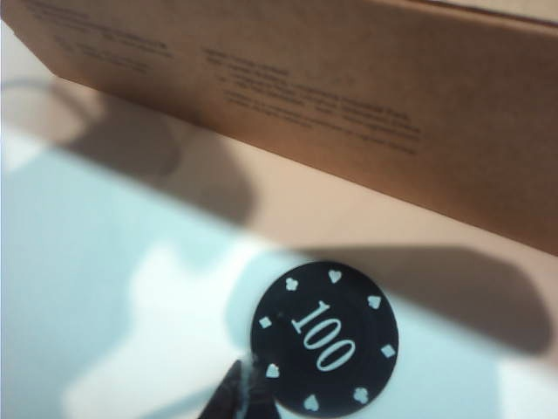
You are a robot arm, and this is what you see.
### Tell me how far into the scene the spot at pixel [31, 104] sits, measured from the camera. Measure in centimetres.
From the lens, the spot at pixel [31, 104] is about 14.3 centimetres away.

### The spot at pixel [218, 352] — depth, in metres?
The spot at pixel [218, 352] appears at a camera distance of 0.102 metres.

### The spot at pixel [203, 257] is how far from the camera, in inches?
Looking through the camera, the spot at pixel [203, 257] is about 4.4 inches away.

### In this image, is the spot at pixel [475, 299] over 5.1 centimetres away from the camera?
Yes

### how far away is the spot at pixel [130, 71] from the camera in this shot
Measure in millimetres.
The depth of the spot at pixel [130, 71] is 121 millimetres.

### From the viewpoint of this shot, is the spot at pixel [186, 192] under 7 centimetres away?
No

